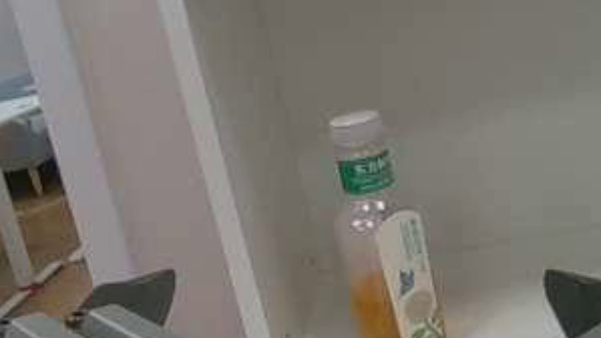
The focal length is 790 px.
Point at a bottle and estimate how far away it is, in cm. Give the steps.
Position in the image: (378, 234)
Opposite edges: (338, 244), (422, 226)
Size in pixels = sqrt((422 - 338)^2 + (244 - 226)^2) = 86 px
Actual size: about 6.5 cm
Depth = focal length * actual size / size in pixels = 790 * 6.5 / 86 = 59.7 cm
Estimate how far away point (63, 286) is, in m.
3.195
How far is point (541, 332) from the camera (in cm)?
61.6
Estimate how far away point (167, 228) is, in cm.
85.2
